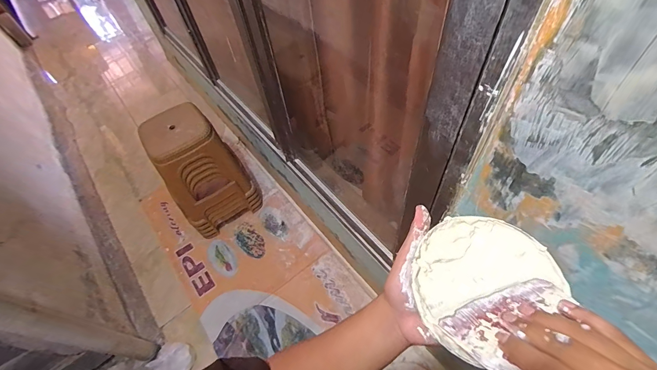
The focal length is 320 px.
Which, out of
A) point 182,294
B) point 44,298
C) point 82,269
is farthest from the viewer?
point 182,294

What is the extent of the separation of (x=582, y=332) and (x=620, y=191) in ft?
0.646

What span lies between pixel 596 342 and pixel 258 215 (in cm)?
160.0

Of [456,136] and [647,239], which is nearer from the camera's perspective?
[647,239]

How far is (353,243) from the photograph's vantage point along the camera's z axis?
4.827 ft

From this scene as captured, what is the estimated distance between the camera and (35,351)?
1025 mm

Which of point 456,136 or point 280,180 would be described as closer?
point 456,136

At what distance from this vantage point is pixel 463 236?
36.8cm

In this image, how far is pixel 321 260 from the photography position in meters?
1.612

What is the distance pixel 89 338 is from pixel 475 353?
122.8 cm

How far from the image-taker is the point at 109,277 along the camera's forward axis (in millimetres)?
1468

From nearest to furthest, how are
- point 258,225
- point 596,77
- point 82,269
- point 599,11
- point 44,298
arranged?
point 599,11 → point 596,77 → point 44,298 → point 82,269 → point 258,225

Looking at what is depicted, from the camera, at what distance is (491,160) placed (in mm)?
474

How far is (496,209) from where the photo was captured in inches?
20.75

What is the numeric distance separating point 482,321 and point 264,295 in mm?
1346

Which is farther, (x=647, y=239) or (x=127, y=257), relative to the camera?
(x=127, y=257)

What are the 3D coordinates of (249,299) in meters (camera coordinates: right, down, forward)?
(-0.364, 0.527, 1.492)

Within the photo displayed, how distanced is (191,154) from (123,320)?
737 mm

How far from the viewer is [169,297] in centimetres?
151.3

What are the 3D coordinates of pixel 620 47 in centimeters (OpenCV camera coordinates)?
(25.4, -11.9, 28.1)

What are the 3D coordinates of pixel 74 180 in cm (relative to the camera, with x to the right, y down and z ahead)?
(-145.3, -2.4, 184.7)

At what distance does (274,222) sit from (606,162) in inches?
58.80

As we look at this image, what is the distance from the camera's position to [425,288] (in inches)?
13.37
